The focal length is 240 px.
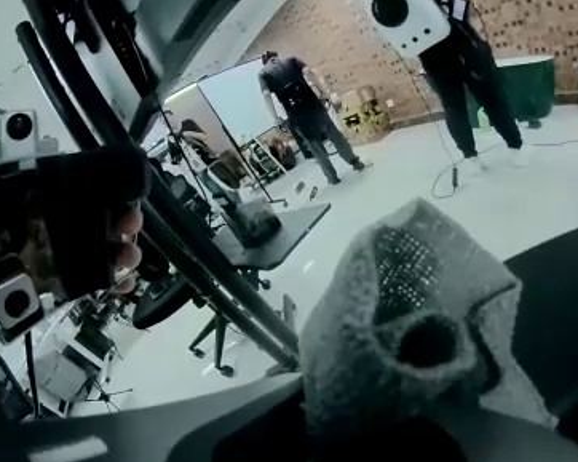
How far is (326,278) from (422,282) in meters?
1.386

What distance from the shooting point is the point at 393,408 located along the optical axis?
0.056 meters

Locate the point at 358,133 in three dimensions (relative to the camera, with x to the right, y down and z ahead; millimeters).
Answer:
(973, -1433, 3296)

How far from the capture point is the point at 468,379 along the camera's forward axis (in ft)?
0.177

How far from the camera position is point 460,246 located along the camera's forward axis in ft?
0.209

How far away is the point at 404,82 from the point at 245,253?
3300 mm

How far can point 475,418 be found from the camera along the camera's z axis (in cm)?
5.1

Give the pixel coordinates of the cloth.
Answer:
(404, 309)

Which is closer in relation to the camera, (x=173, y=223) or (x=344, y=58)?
(x=173, y=223)

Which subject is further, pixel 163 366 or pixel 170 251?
pixel 163 366

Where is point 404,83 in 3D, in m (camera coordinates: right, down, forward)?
(1.443, -1.968, 2.693)

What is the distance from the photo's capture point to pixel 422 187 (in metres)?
1.637

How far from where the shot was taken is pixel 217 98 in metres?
2.672

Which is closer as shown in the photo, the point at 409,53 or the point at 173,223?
the point at 173,223

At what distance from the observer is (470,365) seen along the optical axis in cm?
5.5

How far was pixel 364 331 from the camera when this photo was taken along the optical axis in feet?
0.203

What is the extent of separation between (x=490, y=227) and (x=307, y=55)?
12.163ft

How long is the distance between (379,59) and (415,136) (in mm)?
1189
